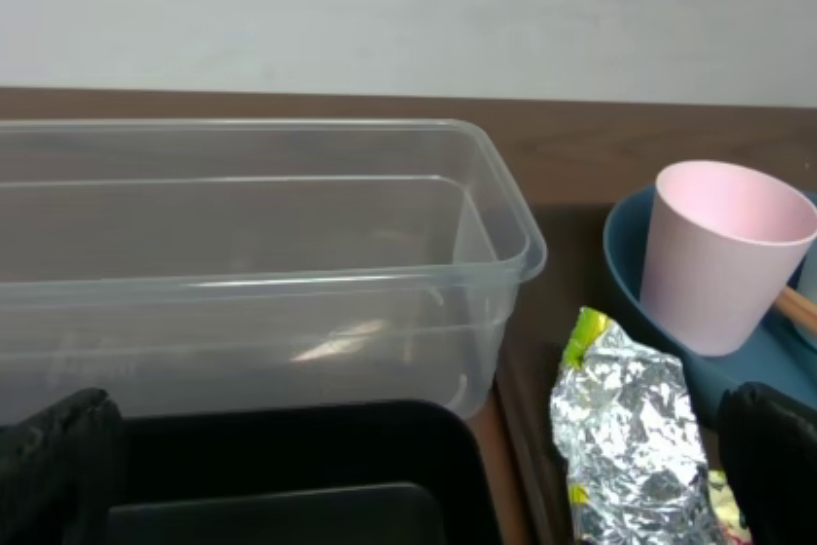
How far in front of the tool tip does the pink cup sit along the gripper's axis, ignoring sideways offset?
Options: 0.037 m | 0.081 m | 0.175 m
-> 0.175 m
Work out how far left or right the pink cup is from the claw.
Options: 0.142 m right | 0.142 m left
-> 0.142 m right
